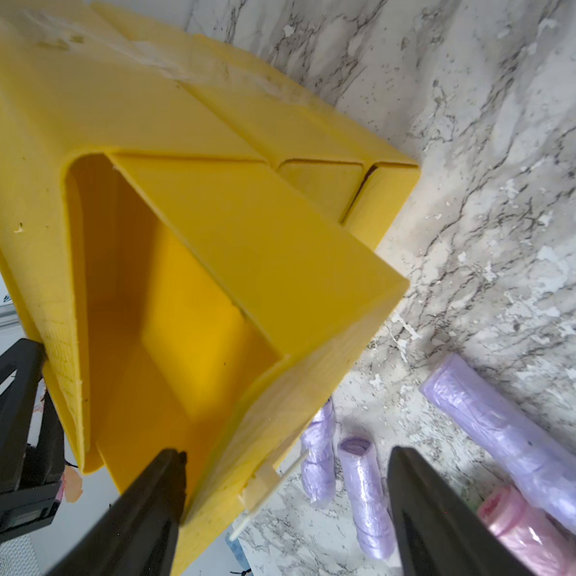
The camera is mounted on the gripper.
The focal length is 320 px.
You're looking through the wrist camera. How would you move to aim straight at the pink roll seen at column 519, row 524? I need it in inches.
6.2 in to the right; 5.4 in down
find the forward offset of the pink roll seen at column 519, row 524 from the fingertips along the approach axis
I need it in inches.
about 2.5 in
